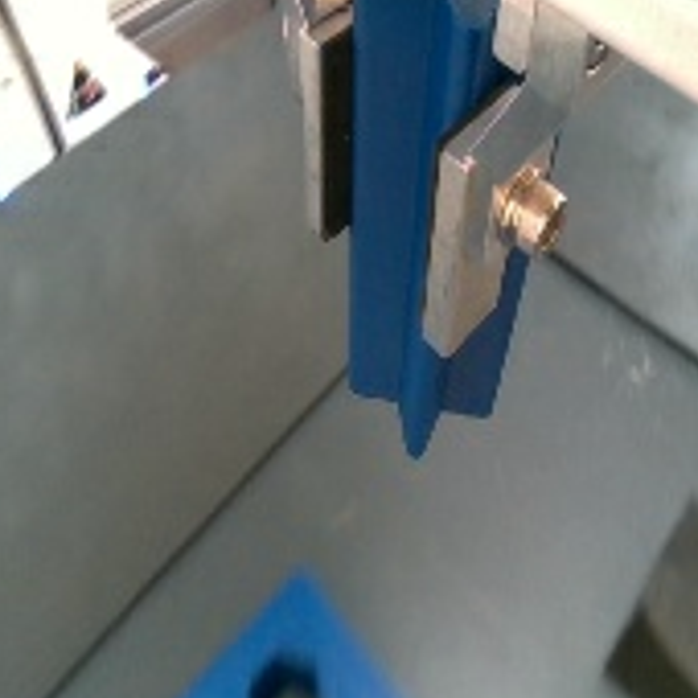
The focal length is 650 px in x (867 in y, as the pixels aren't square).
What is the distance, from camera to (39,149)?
0.549 m

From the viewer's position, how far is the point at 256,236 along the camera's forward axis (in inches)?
19.07

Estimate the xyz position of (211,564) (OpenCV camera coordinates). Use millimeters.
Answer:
(-96, 113, 447)

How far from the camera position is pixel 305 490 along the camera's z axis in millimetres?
475

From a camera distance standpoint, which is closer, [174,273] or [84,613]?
[84,613]

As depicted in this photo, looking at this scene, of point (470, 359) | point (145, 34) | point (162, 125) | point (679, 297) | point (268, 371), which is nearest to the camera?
point (470, 359)

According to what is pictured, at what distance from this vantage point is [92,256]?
0.422 m

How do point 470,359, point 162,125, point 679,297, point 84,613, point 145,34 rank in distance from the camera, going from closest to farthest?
point 470,359, point 84,613, point 162,125, point 679,297, point 145,34

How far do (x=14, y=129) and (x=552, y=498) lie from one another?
1.620 ft

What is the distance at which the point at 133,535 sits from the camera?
1.408ft

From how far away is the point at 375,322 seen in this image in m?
0.167

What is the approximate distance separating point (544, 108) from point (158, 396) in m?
0.378

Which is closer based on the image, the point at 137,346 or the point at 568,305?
the point at 137,346

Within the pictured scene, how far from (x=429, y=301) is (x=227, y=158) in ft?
1.230

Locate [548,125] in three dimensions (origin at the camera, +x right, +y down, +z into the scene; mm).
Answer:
(33, -28, 107)

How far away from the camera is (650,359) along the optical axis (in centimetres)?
53.2

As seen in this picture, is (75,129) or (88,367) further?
(75,129)

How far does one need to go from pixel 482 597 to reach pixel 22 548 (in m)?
0.296

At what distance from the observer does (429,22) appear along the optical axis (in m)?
0.125

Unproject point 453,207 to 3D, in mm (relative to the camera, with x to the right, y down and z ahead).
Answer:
(18, -18, 108)

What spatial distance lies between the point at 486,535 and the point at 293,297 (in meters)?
0.197

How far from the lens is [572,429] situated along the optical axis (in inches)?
19.64

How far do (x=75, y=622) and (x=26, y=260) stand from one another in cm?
17.4
